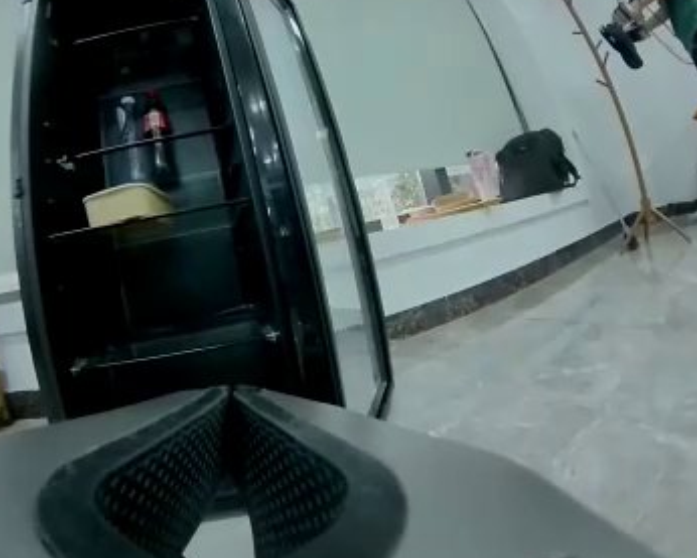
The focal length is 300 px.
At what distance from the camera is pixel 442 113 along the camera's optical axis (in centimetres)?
151.4

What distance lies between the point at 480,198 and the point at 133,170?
145.6 cm

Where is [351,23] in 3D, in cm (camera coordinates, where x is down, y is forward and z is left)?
(-127.5, 127.6, -11.3)

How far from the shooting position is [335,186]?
0.658 metres

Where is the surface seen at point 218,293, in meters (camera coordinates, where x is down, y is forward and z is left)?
(0.038, 0.642, 0.285)

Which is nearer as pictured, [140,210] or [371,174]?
[140,210]

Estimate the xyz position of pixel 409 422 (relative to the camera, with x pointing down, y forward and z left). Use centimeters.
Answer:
(28.7, 63.3, -13.4)

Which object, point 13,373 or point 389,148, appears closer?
point 13,373

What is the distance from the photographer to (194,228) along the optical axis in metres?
0.605

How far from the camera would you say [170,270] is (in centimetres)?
59.6

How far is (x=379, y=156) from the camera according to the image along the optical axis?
51.97 inches

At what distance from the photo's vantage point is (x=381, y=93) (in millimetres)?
1336

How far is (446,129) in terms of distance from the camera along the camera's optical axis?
1.521 m

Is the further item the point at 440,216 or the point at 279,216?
the point at 440,216

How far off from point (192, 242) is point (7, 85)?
122.8 centimetres

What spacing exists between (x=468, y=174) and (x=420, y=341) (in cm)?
97.0

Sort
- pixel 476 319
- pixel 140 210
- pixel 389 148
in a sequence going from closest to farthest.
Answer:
1. pixel 140 210
2. pixel 476 319
3. pixel 389 148

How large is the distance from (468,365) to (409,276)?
1.257 feet

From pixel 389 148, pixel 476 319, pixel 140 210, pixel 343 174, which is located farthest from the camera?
pixel 389 148

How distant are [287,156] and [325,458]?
1.233 feet

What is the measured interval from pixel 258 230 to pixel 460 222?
1.028 meters

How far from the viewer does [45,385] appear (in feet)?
0.893

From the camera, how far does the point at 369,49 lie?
4.322 ft
